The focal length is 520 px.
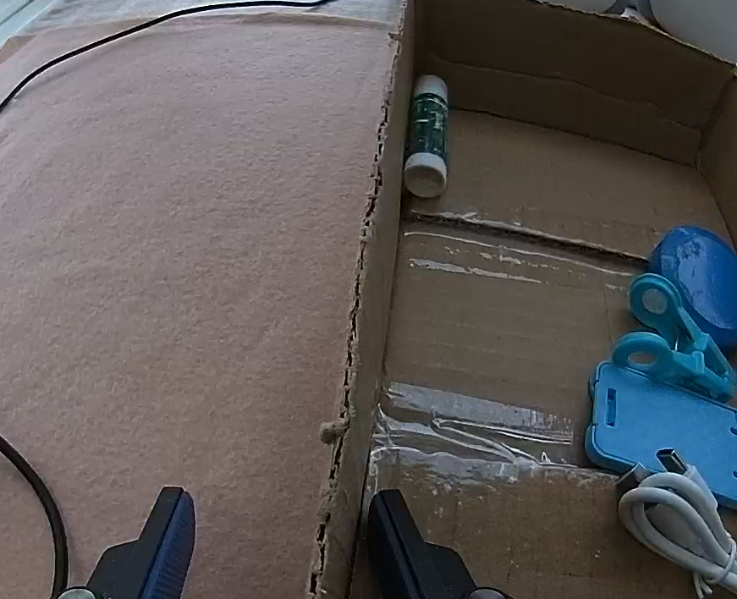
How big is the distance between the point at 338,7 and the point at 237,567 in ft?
1.105

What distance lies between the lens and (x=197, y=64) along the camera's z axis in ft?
0.848

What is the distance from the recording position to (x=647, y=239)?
192 mm

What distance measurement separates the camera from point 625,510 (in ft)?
0.390

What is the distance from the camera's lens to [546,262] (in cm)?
18.0

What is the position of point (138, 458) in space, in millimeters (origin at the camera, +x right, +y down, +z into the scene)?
(-65, 45, 133)

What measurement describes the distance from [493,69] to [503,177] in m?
0.055

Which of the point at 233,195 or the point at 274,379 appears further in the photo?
the point at 233,195

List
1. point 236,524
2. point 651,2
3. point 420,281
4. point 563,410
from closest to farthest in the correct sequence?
point 236,524 → point 563,410 → point 420,281 → point 651,2

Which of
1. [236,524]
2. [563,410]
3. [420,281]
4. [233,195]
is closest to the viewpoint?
[236,524]

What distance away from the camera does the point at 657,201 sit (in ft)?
0.681

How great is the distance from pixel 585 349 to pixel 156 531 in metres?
0.137

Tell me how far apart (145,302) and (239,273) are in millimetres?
34

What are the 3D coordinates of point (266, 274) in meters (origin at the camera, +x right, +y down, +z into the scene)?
(-0.034, -0.009, 0.174)

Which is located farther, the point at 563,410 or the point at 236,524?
the point at 563,410

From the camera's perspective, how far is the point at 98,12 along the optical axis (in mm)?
327

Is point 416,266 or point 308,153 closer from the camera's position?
point 416,266

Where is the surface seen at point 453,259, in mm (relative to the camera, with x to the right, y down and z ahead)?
(29, -14, 178)

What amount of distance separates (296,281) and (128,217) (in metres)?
0.076

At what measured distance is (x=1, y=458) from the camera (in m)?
0.127

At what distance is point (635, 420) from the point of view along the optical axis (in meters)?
0.139

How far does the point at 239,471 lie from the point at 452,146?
153 millimetres

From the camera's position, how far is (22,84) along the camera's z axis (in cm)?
25.3
